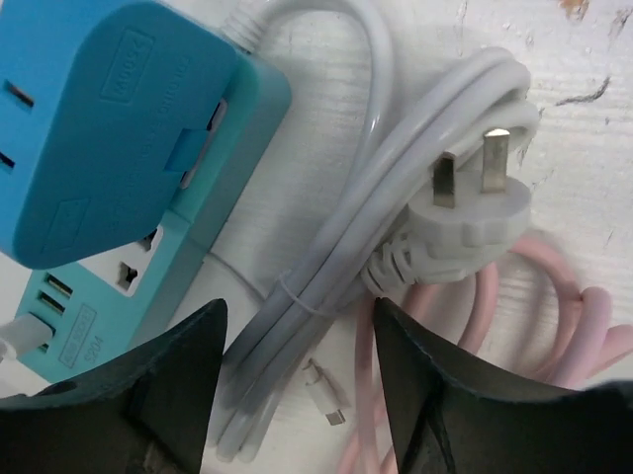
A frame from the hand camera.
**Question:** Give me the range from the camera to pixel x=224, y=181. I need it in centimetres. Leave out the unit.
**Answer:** 13.5

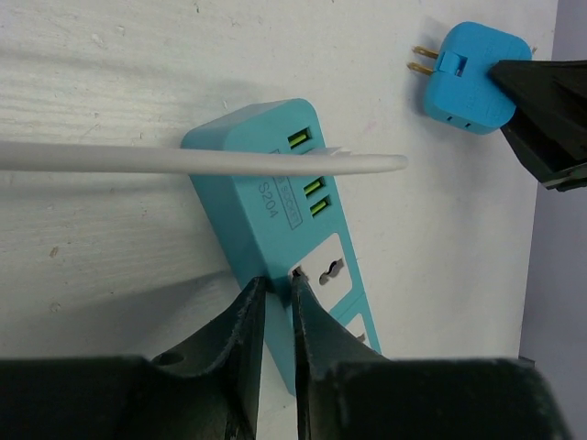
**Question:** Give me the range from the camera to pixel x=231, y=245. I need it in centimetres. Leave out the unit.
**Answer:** 14.9

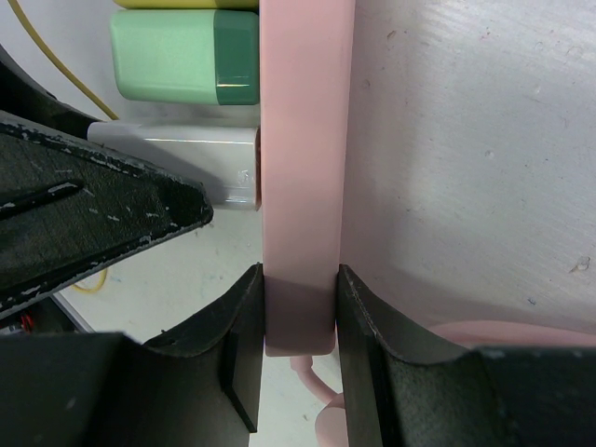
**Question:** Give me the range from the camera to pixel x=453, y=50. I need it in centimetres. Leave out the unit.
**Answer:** 11.9

